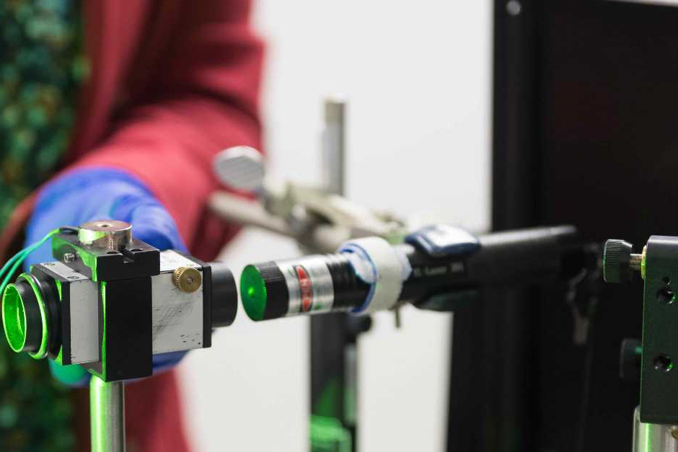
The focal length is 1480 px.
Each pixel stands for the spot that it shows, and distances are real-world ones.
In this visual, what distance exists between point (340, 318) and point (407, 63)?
4.71 ft

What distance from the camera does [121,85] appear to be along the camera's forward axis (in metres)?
1.31

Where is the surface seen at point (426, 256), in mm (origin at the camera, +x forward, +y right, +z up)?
(930, 54, -20)

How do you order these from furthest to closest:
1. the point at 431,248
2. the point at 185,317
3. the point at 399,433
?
the point at 399,433
the point at 431,248
the point at 185,317

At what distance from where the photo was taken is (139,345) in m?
0.77

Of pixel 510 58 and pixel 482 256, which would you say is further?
pixel 510 58

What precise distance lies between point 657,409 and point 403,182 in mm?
1636

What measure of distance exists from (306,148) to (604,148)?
4.40ft

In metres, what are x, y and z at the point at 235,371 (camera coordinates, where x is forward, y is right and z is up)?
(2.46, -0.17, -0.24)

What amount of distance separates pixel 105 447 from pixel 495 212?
474 mm

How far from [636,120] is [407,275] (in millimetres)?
248

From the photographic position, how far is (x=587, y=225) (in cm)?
111

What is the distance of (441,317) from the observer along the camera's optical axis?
8.00 feet

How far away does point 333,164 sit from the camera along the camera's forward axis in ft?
3.51

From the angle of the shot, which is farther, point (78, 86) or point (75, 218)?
point (78, 86)

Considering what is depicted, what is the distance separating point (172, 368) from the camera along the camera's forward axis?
1.31 meters

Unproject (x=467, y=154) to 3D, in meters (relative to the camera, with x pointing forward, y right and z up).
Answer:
(2.49, 0.21, 0.12)

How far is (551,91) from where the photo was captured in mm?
1145

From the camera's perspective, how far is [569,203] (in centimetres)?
113

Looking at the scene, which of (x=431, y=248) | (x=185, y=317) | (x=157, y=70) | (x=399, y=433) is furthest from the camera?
(x=399, y=433)

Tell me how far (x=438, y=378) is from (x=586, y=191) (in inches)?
62.8

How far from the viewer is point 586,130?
1.11 metres
